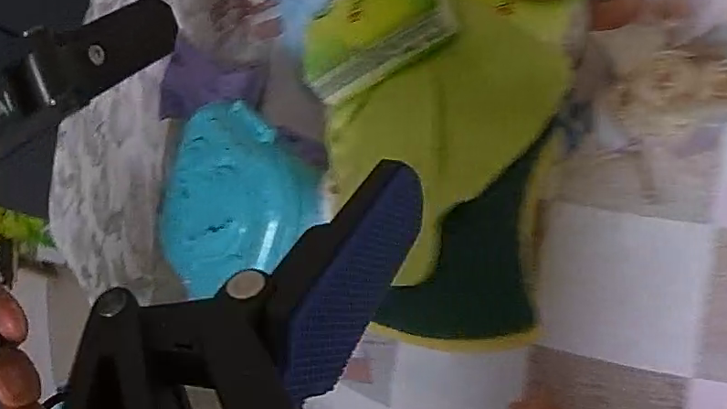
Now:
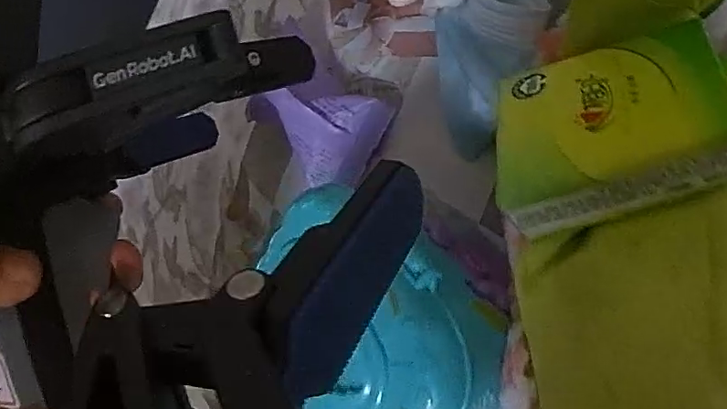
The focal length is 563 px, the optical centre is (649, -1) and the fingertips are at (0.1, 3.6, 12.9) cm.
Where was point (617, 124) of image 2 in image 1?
[367, 15]
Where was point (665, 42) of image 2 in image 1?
out of view
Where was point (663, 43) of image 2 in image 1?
out of view
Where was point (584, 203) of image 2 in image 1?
[354, 69]
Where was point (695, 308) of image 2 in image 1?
[429, 128]
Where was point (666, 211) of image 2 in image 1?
[409, 70]
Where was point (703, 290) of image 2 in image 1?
[434, 116]
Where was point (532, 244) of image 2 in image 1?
[335, 111]
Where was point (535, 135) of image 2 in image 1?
[324, 35]
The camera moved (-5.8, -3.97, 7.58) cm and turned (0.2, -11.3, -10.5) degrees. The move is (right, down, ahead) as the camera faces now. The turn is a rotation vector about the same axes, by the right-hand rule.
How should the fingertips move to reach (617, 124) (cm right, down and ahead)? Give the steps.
Match in image 1: (367, 15)
Lens distortion: large, but it has little effect on this depth
Corrected for the turn = (367, 15) rotated by (-0.2, 11.3, 10.5) degrees = (496, -22)
Shift in y = -22 - 124 = -146 px
Pixels from centre = -22 - (-1) = -21 px
Depth = (focal length · move down - pixels from centre · move ahead) / shift = (563 · (-3.97) - (-21) · 7.58) / (-146) = (-2235.11 - (-159.18)) / (-146) = -2075.93 / (-146) = 14.2 cm
Right of the camera = (x - centre x) · depth / focal length = (617 - 649) · 14.2 / 563 = -0.8 cm
Down from the camera = (y - centre y) · depth / focal length = (124 - (-1)) · 14.2 / 563 = 3.2 cm
From the fingertips = (right, down, depth) - fingertips = (-0.8, 3.2, 14.2) - (0.1, 3.6, 12.9) = (-0.9, -0.4, 1.3) cm
Is that point where the fingertips would close? maybe
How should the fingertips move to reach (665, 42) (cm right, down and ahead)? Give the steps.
Match in image 1: out of view, so can't triangulate
Estimated depth ≈ 15.3 cm
Right of the camera = (x - centre x) · depth / focal length = (665 - 649) · 15.3 / 563 = 0.4 cm
Down from the camera = (y - centre y) · depth / focal length = (42 - (-1)) · 15.3 / 563 = 1.2 cm
From the fingertips = (right, down, depth) - fingertips = (0.4, 1.2, 15.3) - (0.1, 3.6, 12.9) = (0.3, -2.4, 2.4) cm
Is that point where the fingertips would close? no
